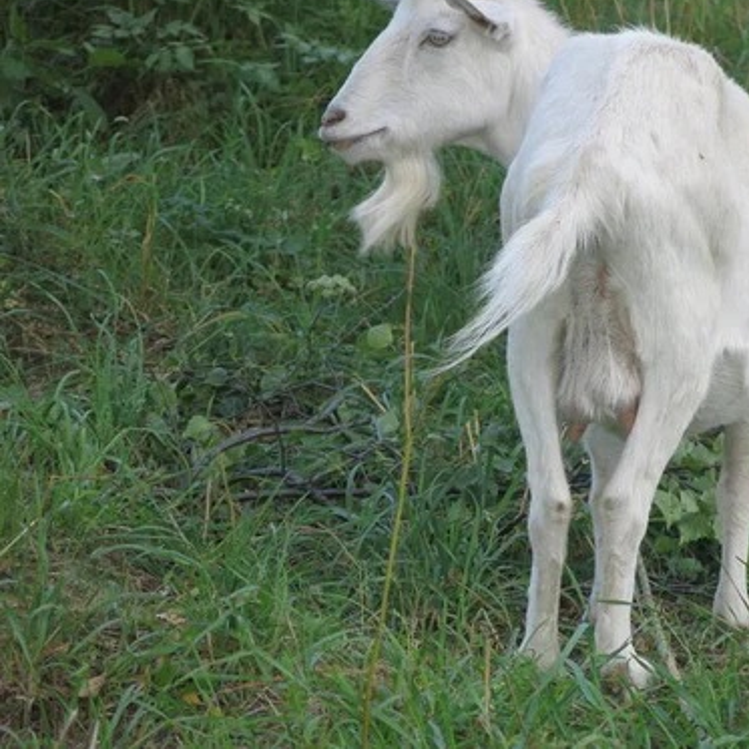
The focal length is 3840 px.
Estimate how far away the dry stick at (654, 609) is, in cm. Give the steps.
Edges: (638, 558), (678, 680)
True size ≈ 24.0 cm
Size in the image = √((678 − 638)² + (680 − 558)²) = 128 px
Depth = focal length × true size ÷ size in the image = 3840 × 24.0 ÷ 128 = 720.0 cm
